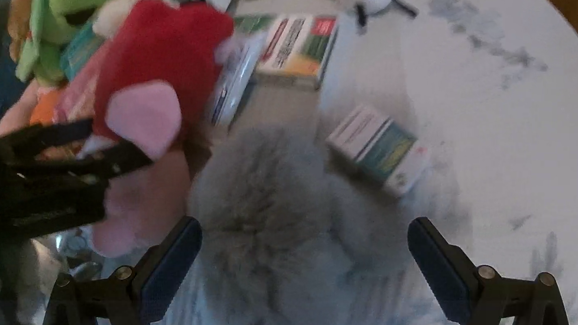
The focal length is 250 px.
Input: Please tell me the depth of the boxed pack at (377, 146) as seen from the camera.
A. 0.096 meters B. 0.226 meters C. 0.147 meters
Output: C
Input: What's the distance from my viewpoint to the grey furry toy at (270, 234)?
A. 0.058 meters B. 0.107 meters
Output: B
